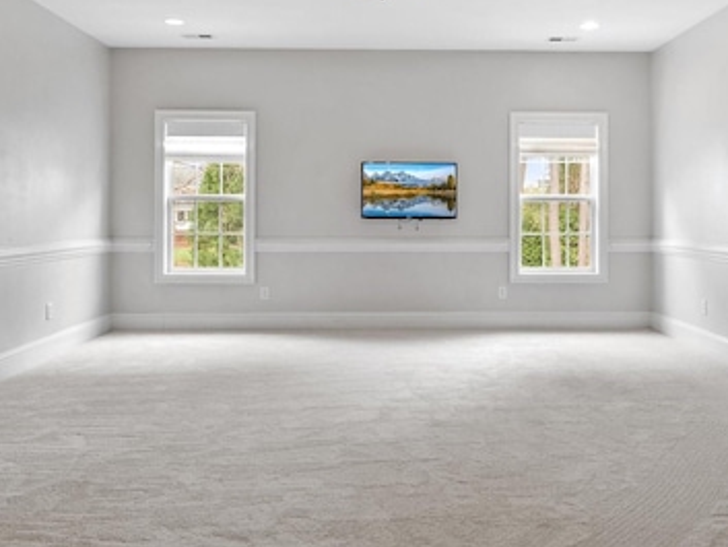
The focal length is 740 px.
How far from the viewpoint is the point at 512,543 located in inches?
100

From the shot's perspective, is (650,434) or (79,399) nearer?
(650,434)

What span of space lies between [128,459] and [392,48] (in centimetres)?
485

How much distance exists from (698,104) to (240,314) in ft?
15.0

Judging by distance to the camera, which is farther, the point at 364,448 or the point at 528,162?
the point at 528,162

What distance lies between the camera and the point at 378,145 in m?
7.21

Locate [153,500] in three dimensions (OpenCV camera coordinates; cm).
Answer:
(-80, 86, 299)

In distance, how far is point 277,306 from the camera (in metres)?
7.32

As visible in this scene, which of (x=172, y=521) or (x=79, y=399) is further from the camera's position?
(x=79, y=399)

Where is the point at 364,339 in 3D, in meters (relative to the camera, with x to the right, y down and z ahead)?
(0.01, 0.56, 6.62)

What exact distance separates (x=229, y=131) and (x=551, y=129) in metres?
3.17

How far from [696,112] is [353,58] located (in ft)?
10.5

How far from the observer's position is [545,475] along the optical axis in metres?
3.18

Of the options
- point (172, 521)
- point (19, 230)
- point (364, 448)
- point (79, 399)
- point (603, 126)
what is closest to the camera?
point (172, 521)

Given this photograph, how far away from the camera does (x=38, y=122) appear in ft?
18.8

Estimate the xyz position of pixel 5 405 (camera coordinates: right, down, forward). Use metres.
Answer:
(-2.08, 0.75, 4.50)

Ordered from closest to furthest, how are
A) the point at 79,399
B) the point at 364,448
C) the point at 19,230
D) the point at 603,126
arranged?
the point at 364,448, the point at 79,399, the point at 19,230, the point at 603,126

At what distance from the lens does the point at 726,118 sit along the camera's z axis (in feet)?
18.2

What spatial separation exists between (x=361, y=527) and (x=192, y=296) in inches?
195

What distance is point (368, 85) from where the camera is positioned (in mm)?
7159

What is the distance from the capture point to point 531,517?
2.77m

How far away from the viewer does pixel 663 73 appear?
6.79 meters

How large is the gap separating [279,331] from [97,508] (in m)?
4.23
